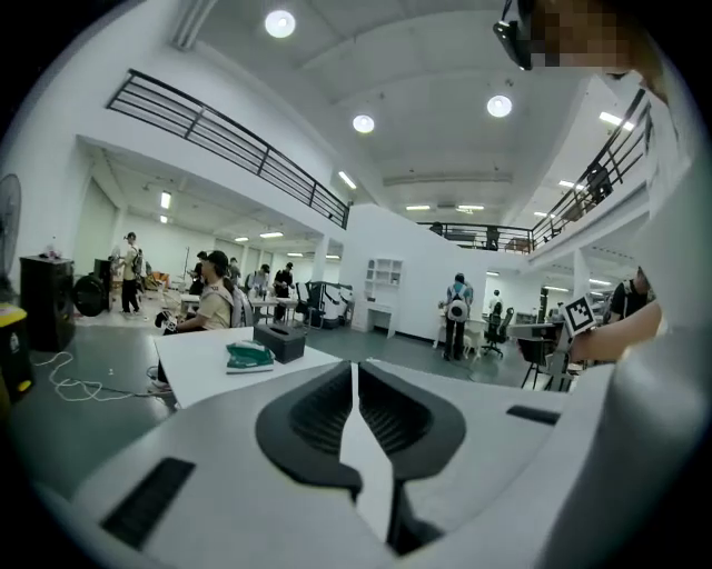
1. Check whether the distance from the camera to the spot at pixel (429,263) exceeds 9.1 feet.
Yep.
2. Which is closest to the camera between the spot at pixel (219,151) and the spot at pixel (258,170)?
The spot at pixel (219,151).
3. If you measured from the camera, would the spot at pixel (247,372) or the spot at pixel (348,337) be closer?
The spot at pixel (247,372).
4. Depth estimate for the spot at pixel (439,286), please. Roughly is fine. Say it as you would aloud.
Twelve feet.
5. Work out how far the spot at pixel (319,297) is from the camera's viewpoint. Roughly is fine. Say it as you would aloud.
Twelve feet.
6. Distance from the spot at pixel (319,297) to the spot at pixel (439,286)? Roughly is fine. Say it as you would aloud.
Nine feet.
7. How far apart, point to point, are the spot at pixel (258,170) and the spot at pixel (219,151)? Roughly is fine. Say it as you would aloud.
Three feet.
